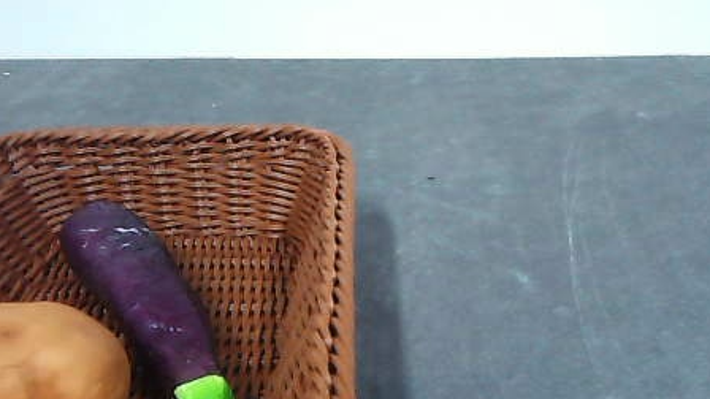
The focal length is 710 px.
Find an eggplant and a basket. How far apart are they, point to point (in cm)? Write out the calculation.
Eggplant: pixel (114, 254), depth ≈ 30.3 cm
Basket: pixel (249, 205), depth ≈ 39.3 cm
Difference in the image plane ≈ 4.8 cm
Depth difference = 39.3 − 30.3 = 9.0 cm
Total distance = √(difference in the image plane² + depth difference²) = √(4.8² + 9.0²) = 10.2 cm
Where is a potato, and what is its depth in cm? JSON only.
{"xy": [2, 380], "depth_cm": 22.0}
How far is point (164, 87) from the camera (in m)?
0.624
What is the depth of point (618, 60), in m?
0.723
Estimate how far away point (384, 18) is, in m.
0.676
